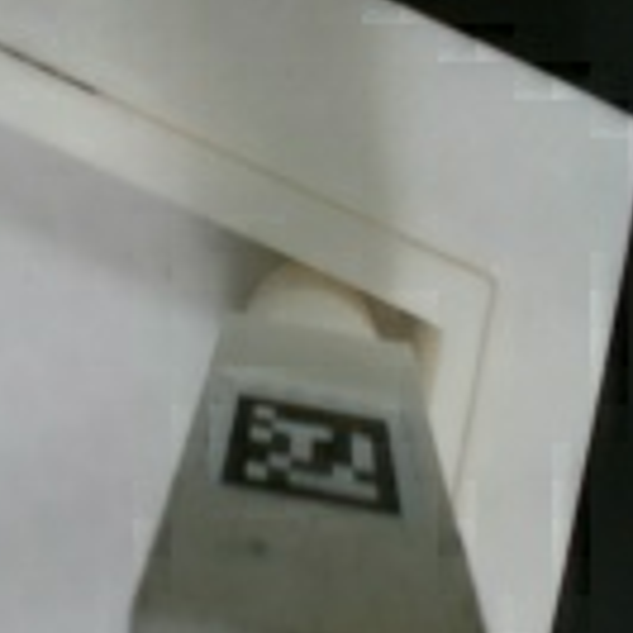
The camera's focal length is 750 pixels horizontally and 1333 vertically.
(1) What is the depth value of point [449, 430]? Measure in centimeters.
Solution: Estimated at 13.1 centimeters.
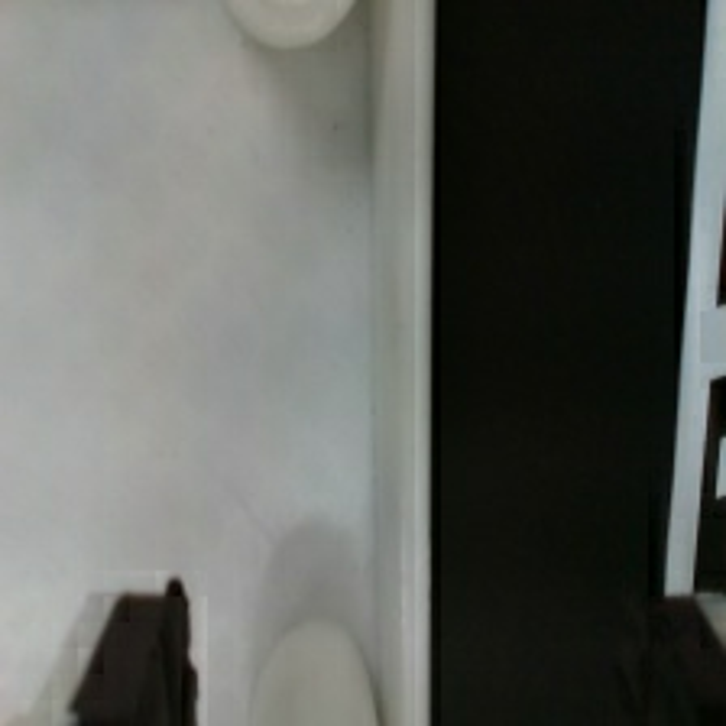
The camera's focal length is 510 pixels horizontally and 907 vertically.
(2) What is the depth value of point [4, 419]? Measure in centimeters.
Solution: Estimated at 11.2 centimeters.
